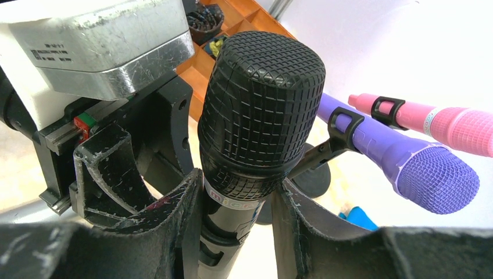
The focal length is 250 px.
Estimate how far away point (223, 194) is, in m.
0.110
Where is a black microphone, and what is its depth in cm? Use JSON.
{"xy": [267, 78], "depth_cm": 7.5}
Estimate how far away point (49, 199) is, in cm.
14.6
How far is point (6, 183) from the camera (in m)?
0.261
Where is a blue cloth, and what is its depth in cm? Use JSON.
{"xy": [354, 216], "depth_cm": 45.6}
